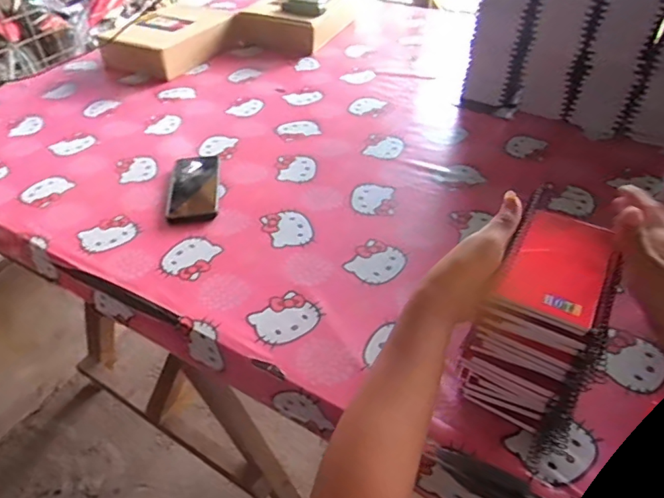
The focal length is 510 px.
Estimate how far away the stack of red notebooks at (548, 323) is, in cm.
50.3
